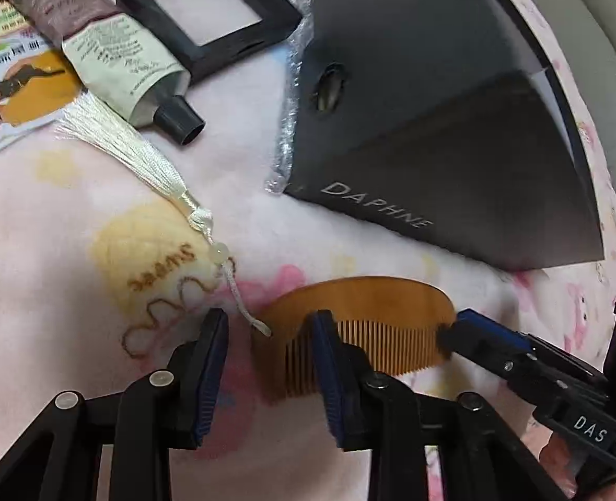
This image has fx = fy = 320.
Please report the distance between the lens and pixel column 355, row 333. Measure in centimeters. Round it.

14

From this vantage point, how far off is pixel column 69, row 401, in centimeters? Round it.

6

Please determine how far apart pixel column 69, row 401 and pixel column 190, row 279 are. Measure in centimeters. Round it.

7

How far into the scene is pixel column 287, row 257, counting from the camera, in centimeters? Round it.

15

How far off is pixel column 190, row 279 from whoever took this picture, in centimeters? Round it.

12

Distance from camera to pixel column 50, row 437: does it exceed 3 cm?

yep

